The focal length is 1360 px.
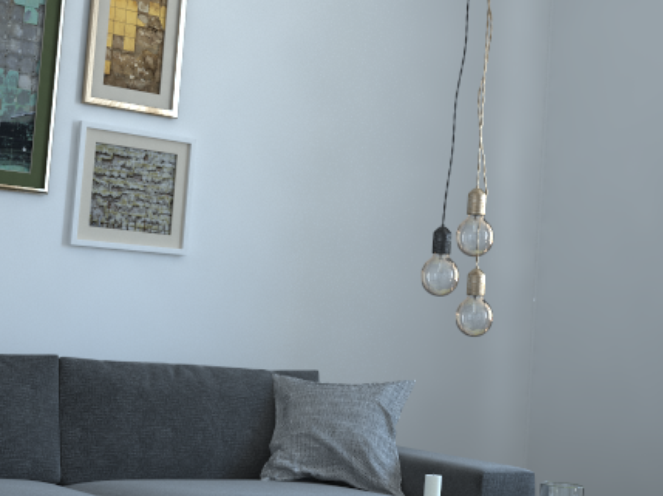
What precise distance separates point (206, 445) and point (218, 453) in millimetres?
50

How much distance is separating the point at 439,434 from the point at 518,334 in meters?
0.57

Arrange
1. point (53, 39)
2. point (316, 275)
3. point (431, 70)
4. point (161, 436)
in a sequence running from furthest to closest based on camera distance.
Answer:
point (431, 70), point (316, 275), point (53, 39), point (161, 436)

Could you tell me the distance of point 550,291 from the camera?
219 inches

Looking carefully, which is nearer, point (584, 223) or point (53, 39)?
point (53, 39)

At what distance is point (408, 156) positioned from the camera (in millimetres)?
5250

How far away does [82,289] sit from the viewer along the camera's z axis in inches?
175

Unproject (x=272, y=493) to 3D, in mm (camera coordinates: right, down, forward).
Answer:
(-160, 669, 3736)

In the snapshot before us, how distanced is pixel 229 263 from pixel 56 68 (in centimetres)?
92

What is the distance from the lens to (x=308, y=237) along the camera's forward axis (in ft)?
16.3

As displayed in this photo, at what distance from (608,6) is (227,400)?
7.69 feet

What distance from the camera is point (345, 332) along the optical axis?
507 cm

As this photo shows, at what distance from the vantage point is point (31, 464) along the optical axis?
3.88 metres

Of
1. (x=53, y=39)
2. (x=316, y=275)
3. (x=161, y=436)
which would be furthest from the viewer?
(x=316, y=275)

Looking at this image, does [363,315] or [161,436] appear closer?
[161,436]

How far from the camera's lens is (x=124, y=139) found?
4532 millimetres

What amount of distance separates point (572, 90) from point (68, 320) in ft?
7.67

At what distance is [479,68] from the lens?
547 cm

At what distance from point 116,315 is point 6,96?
2.63ft

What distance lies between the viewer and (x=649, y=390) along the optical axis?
16.7ft

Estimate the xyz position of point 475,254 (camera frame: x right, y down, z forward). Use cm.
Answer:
(28, 1, 262)

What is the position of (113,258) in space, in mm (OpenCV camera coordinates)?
(-722, 35, 4521)

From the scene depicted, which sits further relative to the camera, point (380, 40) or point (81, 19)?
point (380, 40)
